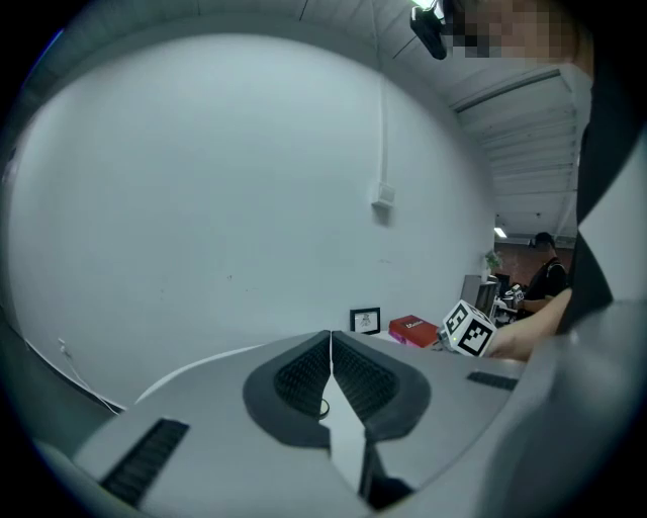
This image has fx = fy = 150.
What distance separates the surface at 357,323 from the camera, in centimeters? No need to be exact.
It's 58 cm away.

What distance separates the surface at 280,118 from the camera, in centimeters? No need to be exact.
It's 42 cm away.

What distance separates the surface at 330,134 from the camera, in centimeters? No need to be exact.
It's 49 cm away.

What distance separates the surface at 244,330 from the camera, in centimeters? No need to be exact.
It's 45 cm away.

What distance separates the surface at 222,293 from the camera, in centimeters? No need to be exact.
It's 42 cm away.

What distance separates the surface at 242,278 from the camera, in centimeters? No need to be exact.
It's 44 cm away.

